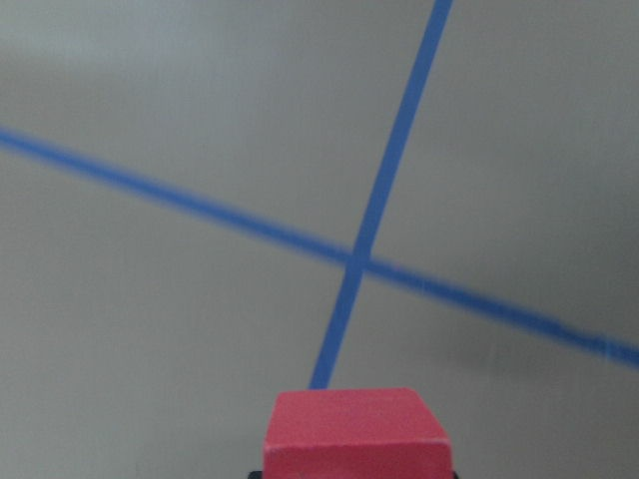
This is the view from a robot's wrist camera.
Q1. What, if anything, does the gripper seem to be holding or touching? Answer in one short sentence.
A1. It seems to be holding a red block at the bottom of the view.

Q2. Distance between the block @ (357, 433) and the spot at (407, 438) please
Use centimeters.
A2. The straight-line distance between the block @ (357, 433) and the spot at (407, 438) is 1.4 centimeters.

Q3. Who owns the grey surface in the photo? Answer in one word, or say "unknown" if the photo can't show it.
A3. Unknown

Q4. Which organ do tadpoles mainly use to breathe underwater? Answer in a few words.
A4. Their gills

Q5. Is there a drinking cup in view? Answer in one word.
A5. No

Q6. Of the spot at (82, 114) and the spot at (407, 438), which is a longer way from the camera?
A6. Of the spot at (82, 114) and the spot at (407, 438), the one with the larger depth is the spot at (82, 114).

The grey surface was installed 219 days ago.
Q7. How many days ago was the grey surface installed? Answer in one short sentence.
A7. The grey surface was installed 219 days ago.

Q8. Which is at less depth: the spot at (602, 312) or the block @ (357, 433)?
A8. Of the spot at (602, 312) and the block @ (357, 433), the one in front from the camera's view is the block @ (357, 433).

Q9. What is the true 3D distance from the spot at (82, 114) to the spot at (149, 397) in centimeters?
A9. The spot at (82, 114) and the spot at (149, 397) sit about 17.9 centimeters from each other.

